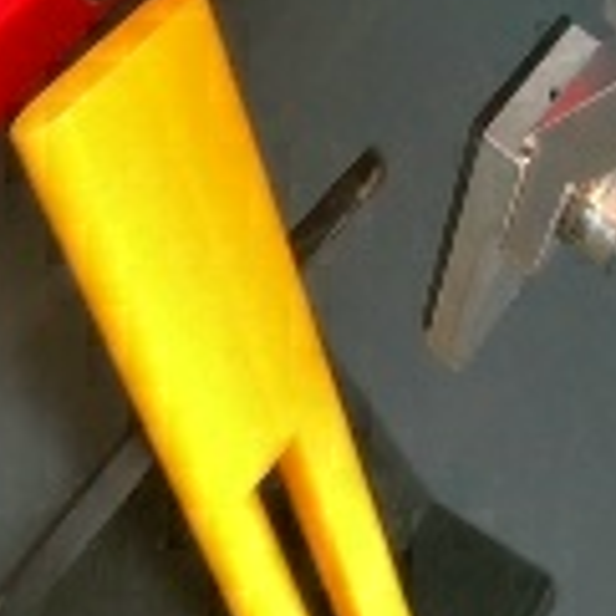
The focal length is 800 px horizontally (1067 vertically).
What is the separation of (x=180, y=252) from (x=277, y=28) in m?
0.14

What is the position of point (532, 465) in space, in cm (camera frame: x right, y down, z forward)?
(7.5, 4.0, 27.8)

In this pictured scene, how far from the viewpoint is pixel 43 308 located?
0.22 metres

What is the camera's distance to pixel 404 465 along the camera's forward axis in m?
0.25

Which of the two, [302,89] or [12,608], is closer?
[12,608]

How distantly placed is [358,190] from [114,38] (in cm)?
6.8

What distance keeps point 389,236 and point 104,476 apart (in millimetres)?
136

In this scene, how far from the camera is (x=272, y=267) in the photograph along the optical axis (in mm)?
163

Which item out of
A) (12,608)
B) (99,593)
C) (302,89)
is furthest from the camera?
(302,89)

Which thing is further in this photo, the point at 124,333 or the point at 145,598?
the point at 145,598

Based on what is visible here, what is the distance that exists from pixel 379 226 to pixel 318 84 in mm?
42

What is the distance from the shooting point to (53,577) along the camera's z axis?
0.15 meters

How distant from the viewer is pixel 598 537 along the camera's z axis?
0.28 meters

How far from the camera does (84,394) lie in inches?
8.73

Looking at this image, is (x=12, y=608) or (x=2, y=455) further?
(x=2, y=455)

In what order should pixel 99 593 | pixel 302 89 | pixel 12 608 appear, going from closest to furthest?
1. pixel 12 608
2. pixel 99 593
3. pixel 302 89

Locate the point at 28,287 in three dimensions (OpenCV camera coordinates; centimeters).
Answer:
(-8.0, -0.4, 22.0)

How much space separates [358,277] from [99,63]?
0.464 feet

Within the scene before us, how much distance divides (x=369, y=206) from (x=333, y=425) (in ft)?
0.33

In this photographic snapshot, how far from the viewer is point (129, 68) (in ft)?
0.44

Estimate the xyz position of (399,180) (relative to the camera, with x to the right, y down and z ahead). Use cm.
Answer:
(3.1, -3.3, 27.9)

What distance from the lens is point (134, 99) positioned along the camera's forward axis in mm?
136

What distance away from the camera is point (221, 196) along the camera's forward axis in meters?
0.15
